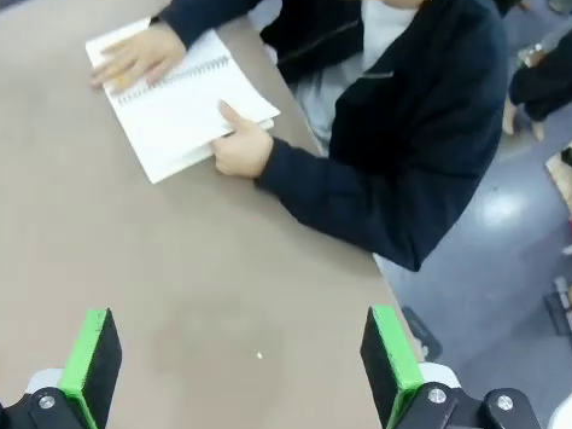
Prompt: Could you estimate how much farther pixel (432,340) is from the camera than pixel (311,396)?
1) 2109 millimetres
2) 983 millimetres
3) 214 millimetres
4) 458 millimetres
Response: 2

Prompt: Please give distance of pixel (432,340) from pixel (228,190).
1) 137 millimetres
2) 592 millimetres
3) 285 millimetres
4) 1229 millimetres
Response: 4

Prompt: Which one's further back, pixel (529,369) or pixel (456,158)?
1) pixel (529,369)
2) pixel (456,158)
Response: 1

